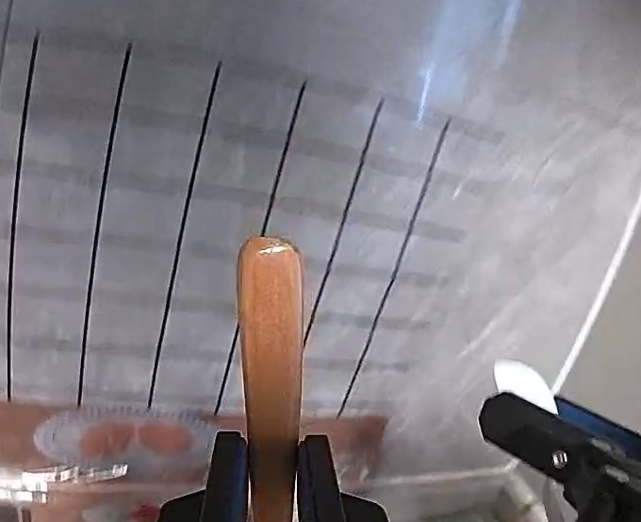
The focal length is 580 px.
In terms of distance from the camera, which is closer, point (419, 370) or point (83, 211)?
point (83, 211)

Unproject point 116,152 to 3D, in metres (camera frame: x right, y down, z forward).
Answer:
(-0.091, -0.050, 0.248)

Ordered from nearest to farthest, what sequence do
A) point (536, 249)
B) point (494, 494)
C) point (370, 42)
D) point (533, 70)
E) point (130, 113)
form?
point (130, 113) < point (370, 42) < point (533, 70) < point (536, 249) < point (494, 494)

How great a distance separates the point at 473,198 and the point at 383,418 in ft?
0.52

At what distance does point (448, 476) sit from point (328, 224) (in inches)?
9.96

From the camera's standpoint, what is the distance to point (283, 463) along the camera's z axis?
11.3 cm

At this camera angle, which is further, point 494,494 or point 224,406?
point 494,494

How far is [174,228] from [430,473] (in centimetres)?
28.5

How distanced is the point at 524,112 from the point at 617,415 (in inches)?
8.98

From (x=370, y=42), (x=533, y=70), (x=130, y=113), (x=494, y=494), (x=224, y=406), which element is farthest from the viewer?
(x=494, y=494)

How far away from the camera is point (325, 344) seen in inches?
13.22

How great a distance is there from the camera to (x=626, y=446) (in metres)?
0.16

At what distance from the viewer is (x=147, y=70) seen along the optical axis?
23.7 centimetres

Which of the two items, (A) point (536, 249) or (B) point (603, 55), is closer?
(B) point (603, 55)

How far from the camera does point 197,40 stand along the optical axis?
23.8 centimetres

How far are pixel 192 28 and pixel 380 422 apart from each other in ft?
0.90

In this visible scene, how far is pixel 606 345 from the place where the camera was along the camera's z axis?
39.6 cm

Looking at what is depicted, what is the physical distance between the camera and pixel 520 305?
378 mm

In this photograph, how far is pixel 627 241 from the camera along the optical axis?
15.24 inches

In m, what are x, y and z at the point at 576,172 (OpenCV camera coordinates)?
(0.165, -0.058, 0.344)

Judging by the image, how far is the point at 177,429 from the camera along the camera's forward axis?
0.33 m

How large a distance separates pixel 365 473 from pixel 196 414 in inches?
5.54

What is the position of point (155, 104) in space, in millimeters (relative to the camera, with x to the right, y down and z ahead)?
(-72, -71, 245)
